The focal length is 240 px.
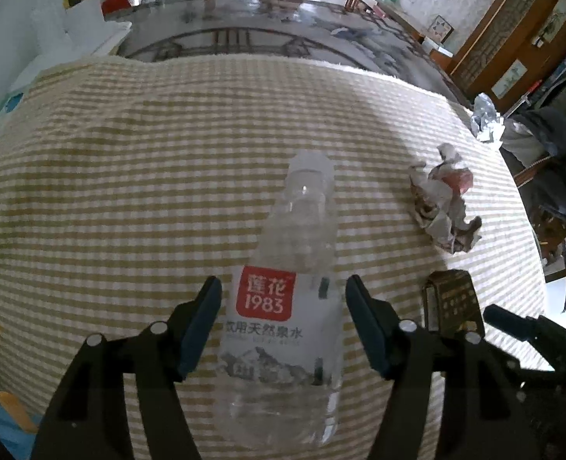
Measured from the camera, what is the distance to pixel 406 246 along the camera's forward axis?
179 mm

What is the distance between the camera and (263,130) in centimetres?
19.0

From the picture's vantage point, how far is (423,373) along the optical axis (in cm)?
5.3

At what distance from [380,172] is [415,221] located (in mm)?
55

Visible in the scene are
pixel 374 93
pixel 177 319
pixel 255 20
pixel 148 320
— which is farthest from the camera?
pixel 255 20

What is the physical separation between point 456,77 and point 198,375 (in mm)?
2912

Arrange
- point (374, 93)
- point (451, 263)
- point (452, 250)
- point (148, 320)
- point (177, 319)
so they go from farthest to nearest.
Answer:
point (374, 93) > point (451, 263) > point (452, 250) > point (148, 320) > point (177, 319)

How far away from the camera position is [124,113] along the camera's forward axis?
0.162 metres

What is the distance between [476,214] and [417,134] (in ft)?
0.393

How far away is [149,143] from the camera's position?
0.166 metres

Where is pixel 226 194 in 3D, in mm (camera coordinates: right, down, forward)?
(-40, -25, 165)

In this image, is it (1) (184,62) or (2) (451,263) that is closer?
(2) (451,263)

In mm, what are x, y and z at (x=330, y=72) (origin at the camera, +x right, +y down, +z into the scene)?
(58, -190, 241)

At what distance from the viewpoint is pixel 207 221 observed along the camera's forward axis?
0.156 m

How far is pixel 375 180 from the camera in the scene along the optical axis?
195 millimetres

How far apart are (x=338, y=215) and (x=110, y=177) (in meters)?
0.183

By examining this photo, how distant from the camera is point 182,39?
0.232 meters

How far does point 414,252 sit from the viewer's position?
0.179 meters

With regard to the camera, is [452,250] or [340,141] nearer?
[452,250]

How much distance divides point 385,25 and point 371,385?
69.7 centimetres

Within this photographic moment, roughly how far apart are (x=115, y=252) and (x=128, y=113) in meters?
0.126

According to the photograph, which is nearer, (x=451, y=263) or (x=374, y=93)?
(x=451, y=263)

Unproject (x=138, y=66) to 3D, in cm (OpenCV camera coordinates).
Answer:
(-16.9, -18.6, 18.9)
